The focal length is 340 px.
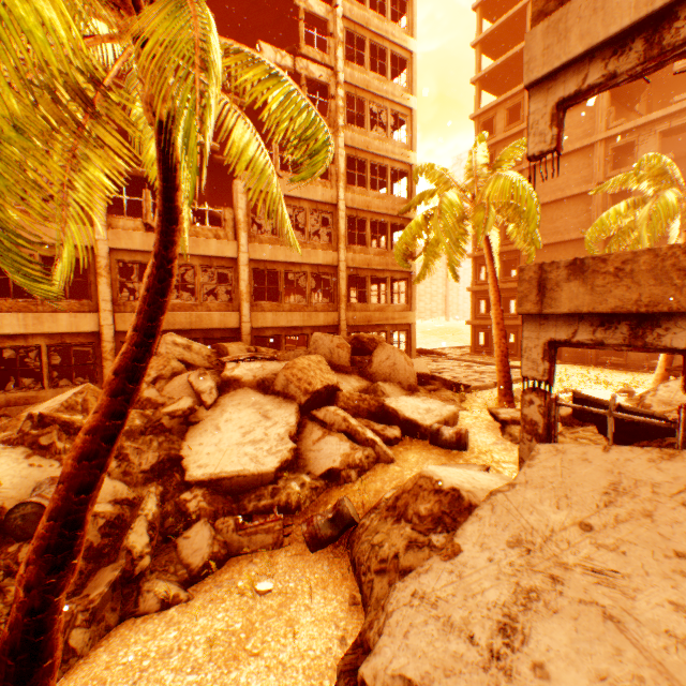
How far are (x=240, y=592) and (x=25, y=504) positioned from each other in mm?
3363

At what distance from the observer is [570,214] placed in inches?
982

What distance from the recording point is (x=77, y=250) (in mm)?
11961

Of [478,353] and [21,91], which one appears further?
[478,353]

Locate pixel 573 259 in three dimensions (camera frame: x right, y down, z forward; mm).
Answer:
(2796, -1006, 4152)

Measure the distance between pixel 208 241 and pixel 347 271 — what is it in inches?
271

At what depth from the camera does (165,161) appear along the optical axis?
3619 mm

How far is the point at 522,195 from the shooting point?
11648 millimetres

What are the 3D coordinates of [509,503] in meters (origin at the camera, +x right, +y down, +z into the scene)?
(1.48, 1.42, 3.04)

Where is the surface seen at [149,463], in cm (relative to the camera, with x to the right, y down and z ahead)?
(-412, 257, 730)

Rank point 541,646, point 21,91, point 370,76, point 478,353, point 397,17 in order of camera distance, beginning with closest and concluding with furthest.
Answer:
1. point 541,646
2. point 21,91
3. point 370,76
4. point 397,17
5. point 478,353

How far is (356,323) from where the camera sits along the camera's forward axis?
59.5ft

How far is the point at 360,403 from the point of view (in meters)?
9.84

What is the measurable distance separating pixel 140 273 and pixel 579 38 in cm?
2100

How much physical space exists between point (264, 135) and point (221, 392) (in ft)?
62.7

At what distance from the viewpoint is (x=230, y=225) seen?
48.0 feet

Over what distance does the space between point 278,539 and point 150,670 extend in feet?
8.43

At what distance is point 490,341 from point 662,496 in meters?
30.3

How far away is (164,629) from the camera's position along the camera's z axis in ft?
13.9

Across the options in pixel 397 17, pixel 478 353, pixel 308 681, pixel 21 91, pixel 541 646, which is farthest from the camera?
pixel 478 353

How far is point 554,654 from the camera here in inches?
77.6

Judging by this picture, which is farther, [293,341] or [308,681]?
[293,341]

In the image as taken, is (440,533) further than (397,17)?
No
